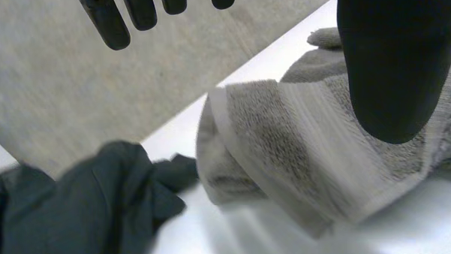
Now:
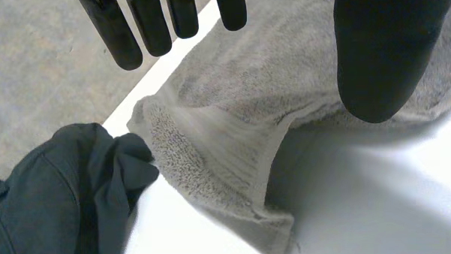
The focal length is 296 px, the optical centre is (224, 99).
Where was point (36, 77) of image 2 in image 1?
[97, 86]
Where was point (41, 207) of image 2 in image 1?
[79, 216]
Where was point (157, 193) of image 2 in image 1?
[179, 227]
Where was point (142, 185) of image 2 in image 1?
[166, 215]
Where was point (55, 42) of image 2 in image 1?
[120, 60]
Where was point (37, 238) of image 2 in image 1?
[70, 244]
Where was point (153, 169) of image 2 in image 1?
[179, 202]
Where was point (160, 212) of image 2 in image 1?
[177, 246]
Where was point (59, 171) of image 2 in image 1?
[100, 186]
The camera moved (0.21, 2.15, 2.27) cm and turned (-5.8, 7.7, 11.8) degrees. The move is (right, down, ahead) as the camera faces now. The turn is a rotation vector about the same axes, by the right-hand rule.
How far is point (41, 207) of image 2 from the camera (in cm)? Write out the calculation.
In image 1: (79, 216)
Lens distortion: small
Without the rotation = (79, 216) rotated by (5.8, -7.7, -11.8) degrees = (59, 221)
Disparity in x = 59 − 41 = 18 px
Pixels from centre = 59 − 224 = -165 px
Depth = (focal length × move right − pixels from centre × move ahead) ÷ disparity = (296 × 0.21 − (-165) × 2.27) ÷ 18 = (62.16 − (-374.55)) ÷ 18 = 436.71 ÷ 18 = 24.3 cm
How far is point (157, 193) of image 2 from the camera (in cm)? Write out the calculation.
In image 1: (179, 227)
Lens distortion: small
Without the rotation = (179, 227) rotated by (5.8, -7.7, -11.8) degrees = (164, 206)
Disparity in y = 206 − 193 = 13 px
Pixels from centre = 206 − 99 = 107 px
Depth = (focal length × move down − pixels from centre × move ahead) ÷ disparity = (296 × 2.15 − 107 × 2.27) ÷ 13 = (636.4 − 242.89) ÷ 13 = 393.51 ÷ 13 = 30.3 cm
